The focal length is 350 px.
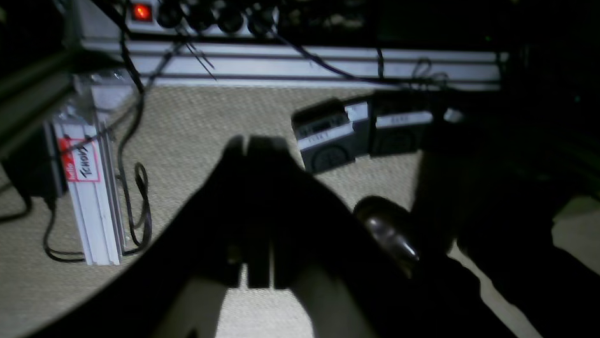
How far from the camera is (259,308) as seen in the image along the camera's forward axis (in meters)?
0.86

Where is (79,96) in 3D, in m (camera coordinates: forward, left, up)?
(0.447, 0.297, 0.098)

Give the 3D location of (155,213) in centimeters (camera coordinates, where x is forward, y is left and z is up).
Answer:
(66.5, 28.6, -8.9)

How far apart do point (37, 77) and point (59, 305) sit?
65.8 cm

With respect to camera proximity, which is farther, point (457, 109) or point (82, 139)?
point (457, 109)

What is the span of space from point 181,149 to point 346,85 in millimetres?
309

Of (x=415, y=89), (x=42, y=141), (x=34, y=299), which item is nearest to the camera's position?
(x=42, y=141)

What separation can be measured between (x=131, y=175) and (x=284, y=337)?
0.60m

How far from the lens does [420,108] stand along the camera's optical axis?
61.1 centimetres

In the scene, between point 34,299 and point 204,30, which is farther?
point 34,299

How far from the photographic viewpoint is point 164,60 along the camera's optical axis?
1.533ft

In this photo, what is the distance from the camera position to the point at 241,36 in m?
0.48

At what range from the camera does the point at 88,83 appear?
1.466 ft

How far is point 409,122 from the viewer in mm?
618

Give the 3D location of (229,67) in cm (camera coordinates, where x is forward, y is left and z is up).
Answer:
(49.3, 10.0, 14.3)

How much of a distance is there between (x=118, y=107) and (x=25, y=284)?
1.750 ft

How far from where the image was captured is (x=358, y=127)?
2.017ft

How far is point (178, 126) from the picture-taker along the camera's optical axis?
0.60m

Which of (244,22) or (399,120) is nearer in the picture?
(244,22)

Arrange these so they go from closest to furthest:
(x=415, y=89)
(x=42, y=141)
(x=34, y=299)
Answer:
1. (x=42, y=141)
2. (x=415, y=89)
3. (x=34, y=299)

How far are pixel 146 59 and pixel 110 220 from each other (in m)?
0.28

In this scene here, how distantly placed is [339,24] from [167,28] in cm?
23.7

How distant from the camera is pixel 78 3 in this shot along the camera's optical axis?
0.41 m
